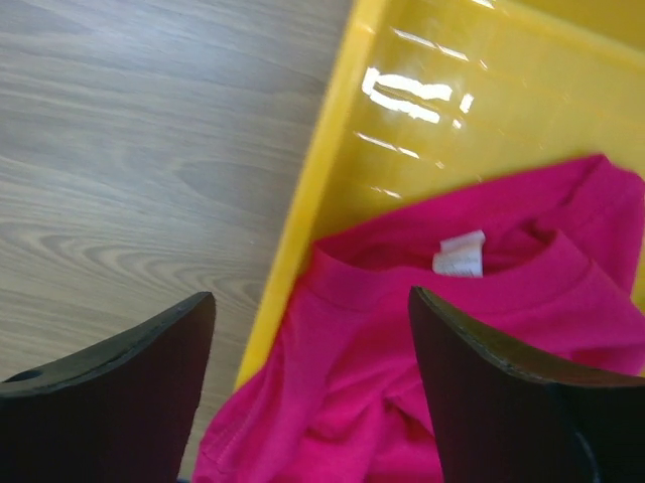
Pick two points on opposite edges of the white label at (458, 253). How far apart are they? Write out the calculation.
True size ≈ 2.7 cm
Opposite edges: (435, 253), (481, 253)
Size in the image = 481 − 435 = 46 px
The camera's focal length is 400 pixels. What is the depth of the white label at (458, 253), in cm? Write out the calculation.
Distance from the camera = focal length × true size ÷ size in the image = 400 × 2.7 ÷ 46 = 23.5 cm
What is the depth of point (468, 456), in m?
0.090
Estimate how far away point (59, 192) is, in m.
0.250
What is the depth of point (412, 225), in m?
0.249
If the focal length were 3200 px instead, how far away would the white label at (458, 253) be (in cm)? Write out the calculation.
Distance from the camera = focal length × true size ÷ size in the image = 3200 × 2.7 ÷ 46 = 187.8 cm
